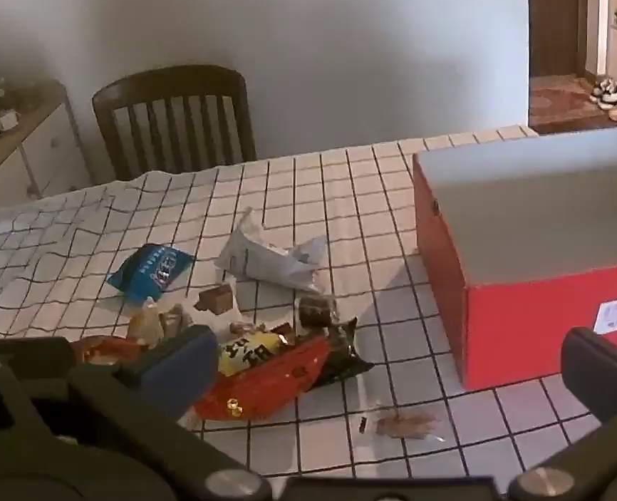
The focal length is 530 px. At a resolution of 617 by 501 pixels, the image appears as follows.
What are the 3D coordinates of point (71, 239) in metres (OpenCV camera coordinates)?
(-0.336, -0.010, 0.697)

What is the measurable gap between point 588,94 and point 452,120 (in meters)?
1.869

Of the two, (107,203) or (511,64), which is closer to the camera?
(107,203)

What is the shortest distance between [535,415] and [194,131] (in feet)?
3.992

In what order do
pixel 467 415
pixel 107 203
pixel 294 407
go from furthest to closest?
pixel 107 203
pixel 294 407
pixel 467 415

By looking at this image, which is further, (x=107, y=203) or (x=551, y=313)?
(x=107, y=203)

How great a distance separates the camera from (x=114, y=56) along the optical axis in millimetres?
1315

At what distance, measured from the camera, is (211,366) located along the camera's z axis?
122 mm

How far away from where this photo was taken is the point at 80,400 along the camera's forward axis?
82mm

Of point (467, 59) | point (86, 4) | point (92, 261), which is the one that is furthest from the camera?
point (467, 59)

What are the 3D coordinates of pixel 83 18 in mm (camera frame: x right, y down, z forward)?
(-633, -601, 1248)

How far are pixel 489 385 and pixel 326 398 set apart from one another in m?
0.131

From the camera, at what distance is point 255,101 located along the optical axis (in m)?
1.408

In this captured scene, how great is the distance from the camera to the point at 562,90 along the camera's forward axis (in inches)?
111.42

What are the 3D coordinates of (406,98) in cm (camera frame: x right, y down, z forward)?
(26.7, -42.2, 141.5)

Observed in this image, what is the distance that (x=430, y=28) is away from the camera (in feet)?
4.284

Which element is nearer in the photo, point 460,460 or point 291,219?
point 460,460

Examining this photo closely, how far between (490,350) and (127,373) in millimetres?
325

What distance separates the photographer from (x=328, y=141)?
1.481 metres

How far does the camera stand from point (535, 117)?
8.549 feet

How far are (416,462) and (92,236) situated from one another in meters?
0.537

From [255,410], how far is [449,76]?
4.074 feet

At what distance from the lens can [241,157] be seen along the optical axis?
138.2 cm
